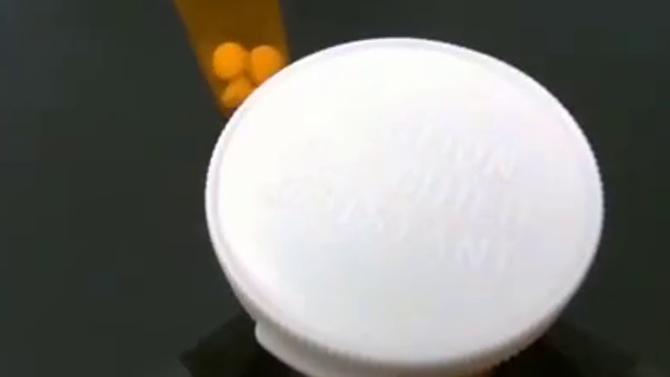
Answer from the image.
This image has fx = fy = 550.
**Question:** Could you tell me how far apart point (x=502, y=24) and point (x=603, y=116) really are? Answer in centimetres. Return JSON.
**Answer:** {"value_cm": 4.3}

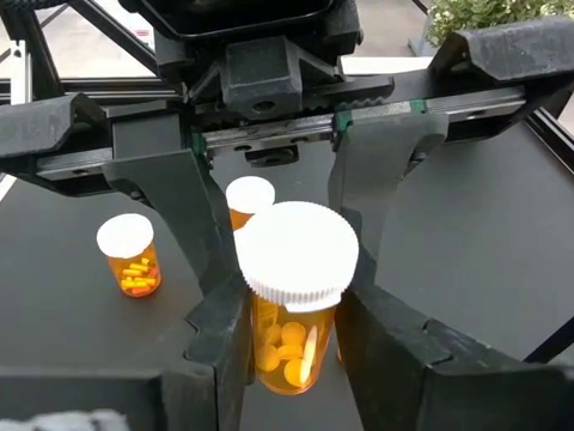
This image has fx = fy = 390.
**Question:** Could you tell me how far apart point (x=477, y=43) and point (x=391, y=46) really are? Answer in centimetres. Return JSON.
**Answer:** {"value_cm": 320.4}

